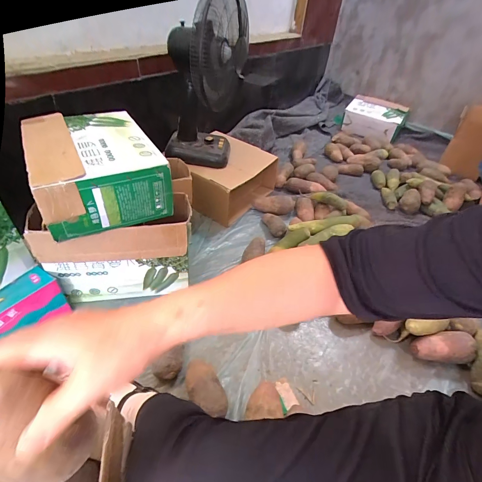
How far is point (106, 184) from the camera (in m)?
0.636
